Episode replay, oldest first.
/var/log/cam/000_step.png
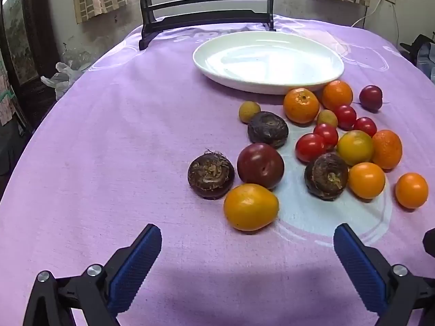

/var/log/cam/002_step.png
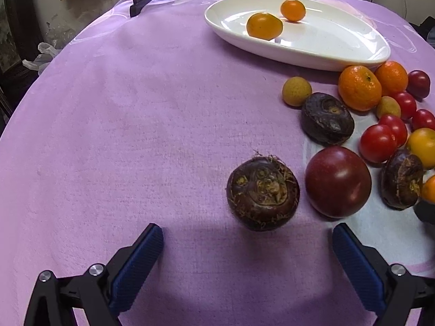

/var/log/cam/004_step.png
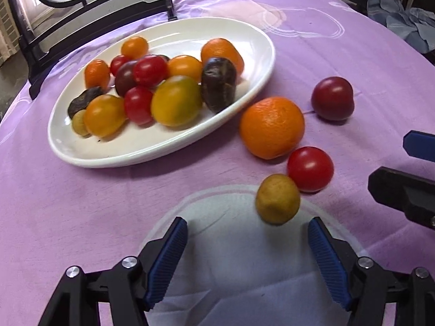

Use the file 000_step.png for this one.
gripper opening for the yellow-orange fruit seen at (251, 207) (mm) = 39
